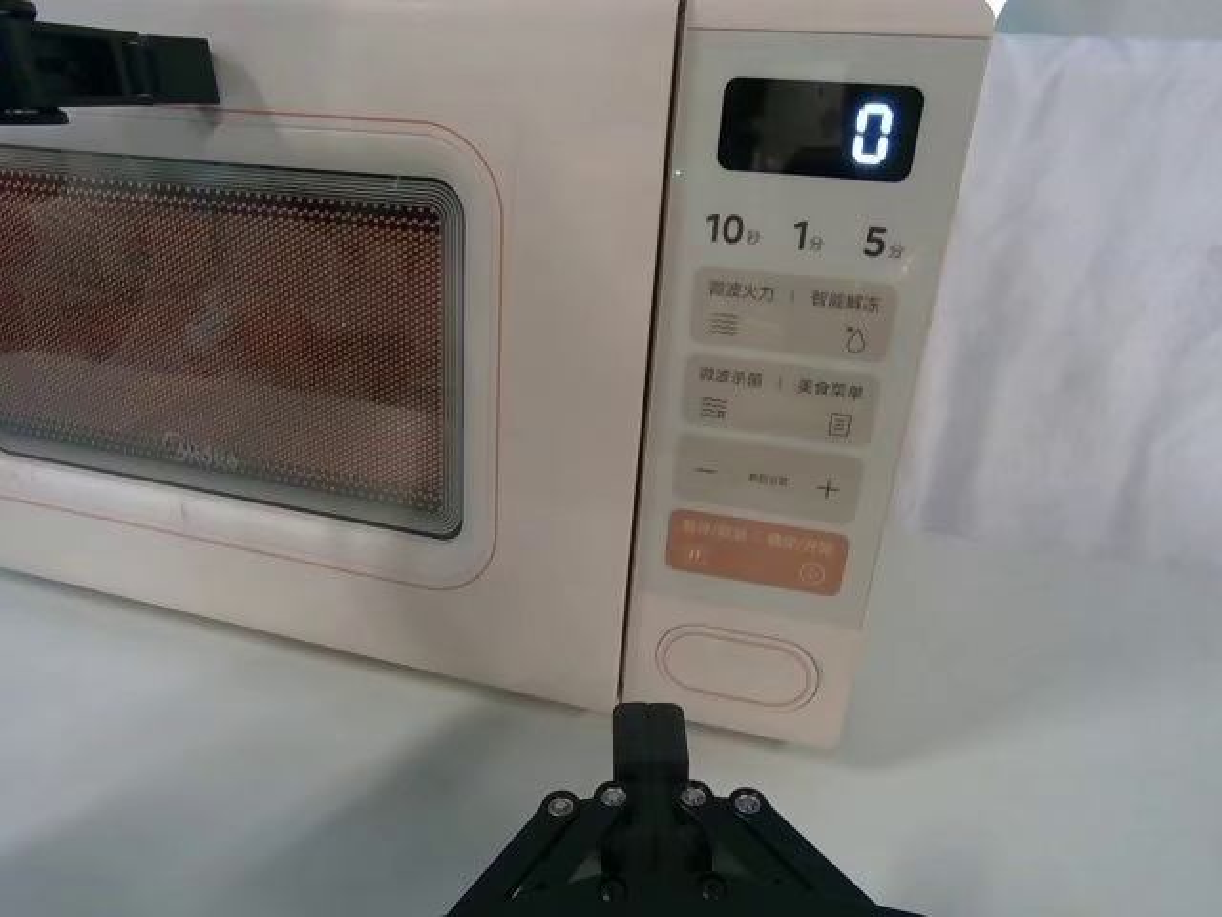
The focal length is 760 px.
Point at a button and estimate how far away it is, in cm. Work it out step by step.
Location: (749, 476)
Endpoints: (677, 465), (860, 492)
Apparent span = √((860 − 677)² + (492 − 465)²) = 185 px
Actual span ≈ 5.7 cm
Distance from the camera = focal length × actual span ÷ apparent span = 760 × 5.7 ÷ 185 = 23.4 cm
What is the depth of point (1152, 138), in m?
0.44
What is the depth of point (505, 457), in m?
0.26
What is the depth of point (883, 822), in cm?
25.8
